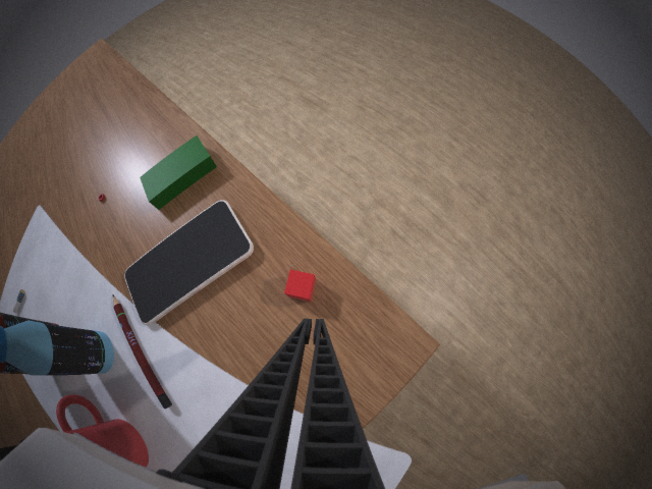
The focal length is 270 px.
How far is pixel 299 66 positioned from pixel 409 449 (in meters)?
2.162

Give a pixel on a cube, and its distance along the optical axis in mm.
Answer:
(300, 285), 229 mm

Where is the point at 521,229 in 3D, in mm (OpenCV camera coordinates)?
(982, -74, 1142)

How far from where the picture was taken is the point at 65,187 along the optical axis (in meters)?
0.304

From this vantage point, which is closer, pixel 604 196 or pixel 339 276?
pixel 339 276

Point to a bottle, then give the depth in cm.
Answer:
(55, 349), 14.4 cm

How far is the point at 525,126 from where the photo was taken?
1372 mm

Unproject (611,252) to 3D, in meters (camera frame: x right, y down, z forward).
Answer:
(1.838, 0.049, 1.080)

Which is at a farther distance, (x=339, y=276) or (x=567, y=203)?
(x=567, y=203)

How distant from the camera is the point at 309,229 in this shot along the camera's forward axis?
0.877ft

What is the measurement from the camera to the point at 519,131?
135.3 centimetres

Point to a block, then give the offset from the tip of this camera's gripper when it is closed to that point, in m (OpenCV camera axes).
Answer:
(176, 172), offset (-0.160, -0.124, 0.120)

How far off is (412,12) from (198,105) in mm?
2125

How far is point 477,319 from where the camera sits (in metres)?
1.018

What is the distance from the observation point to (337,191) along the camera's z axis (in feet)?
4.001

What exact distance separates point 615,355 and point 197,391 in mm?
2034

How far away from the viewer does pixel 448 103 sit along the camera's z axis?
1412mm

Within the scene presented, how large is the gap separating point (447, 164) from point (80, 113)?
4.757ft

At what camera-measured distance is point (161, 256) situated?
251 mm

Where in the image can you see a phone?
(186, 262)

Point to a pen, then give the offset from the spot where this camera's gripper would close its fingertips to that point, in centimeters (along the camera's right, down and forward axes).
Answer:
(141, 356), offset (-17.9, 6.8, 6.8)

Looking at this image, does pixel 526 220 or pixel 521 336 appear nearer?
pixel 521 336
